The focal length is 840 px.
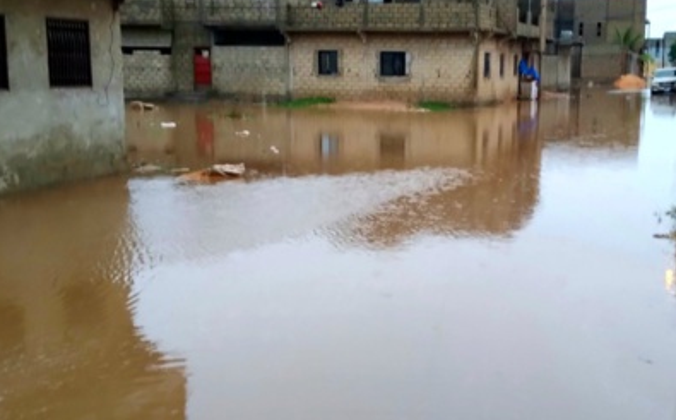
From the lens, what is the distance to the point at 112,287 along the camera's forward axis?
8680 millimetres

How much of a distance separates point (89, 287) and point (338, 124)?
1944 cm

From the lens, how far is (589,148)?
2101 cm

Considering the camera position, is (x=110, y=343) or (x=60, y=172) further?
(x=60, y=172)

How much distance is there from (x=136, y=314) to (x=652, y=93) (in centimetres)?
4655

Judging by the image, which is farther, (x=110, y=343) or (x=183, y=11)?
(x=183, y=11)

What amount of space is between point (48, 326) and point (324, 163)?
437 inches

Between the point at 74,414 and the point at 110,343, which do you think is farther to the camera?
the point at 110,343

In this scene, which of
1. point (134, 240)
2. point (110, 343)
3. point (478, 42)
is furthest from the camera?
point (478, 42)

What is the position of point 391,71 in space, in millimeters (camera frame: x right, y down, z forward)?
(2276, -5932, 35825)

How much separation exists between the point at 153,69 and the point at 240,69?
427 cm

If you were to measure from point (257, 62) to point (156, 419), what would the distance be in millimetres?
33308

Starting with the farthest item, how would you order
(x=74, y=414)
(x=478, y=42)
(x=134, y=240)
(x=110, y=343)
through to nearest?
1. (x=478, y=42)
2. (x=134, y=240)
3. (x=110, y=343)
4. (x=74, y=414)

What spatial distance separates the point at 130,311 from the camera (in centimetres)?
787

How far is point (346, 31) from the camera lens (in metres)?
35.6

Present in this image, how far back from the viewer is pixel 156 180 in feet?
51.8

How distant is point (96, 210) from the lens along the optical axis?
12.9m

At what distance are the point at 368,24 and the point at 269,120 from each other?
8523mm

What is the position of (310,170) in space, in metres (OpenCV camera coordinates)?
(-0.55, -0.80, 17.12)

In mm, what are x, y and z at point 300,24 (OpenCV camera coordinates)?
(-1605, -7958, 36303)

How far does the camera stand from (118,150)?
1672 cm

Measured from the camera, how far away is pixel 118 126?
1666 cm

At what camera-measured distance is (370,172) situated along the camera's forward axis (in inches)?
665
